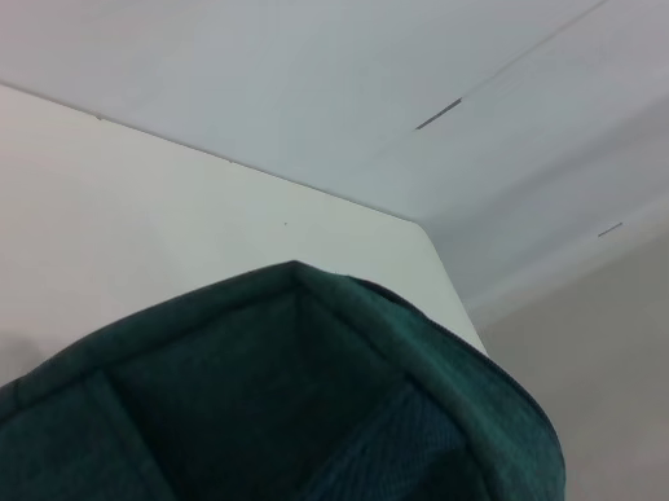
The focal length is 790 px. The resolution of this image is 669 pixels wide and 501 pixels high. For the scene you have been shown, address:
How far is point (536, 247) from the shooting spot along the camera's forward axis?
3.969ft

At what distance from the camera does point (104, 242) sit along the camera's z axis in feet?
1.397

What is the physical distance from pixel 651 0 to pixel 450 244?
1.454 feet

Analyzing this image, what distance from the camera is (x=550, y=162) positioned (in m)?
0.878

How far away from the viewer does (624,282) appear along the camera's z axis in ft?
5.232

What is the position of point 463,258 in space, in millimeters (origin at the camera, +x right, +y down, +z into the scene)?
(180, 11, 1103)

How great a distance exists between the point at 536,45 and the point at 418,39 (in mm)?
123

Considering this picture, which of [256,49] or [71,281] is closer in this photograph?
[71,281]

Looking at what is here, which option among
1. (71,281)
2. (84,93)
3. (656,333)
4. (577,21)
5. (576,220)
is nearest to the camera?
(71,281)

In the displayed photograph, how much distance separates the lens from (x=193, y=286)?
474 millimetres

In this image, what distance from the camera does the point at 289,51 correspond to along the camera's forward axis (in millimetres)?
492

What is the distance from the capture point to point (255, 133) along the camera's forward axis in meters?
0.569

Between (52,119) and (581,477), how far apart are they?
57.40 inches

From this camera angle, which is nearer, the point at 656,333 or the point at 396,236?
the point at 396,236

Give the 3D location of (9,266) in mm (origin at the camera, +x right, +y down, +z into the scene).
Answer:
(-149, 7, 363)

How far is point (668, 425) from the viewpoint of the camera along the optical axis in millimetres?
1564

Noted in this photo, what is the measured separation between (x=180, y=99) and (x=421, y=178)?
330mm

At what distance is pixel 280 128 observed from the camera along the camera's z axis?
22.60 inches

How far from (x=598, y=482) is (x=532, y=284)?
0.476m

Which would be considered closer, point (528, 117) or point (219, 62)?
point (219, 62)

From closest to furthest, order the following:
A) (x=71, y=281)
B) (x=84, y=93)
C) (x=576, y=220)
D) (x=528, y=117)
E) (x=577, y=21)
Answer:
(x=71, y=281)
(x=84, y=93)
(x=577, y=21)
(x=528, y=117)
(x=576, y=220)

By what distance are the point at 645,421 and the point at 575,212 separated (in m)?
0.670

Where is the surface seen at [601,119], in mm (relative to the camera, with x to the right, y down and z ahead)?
(272, -133, 818)
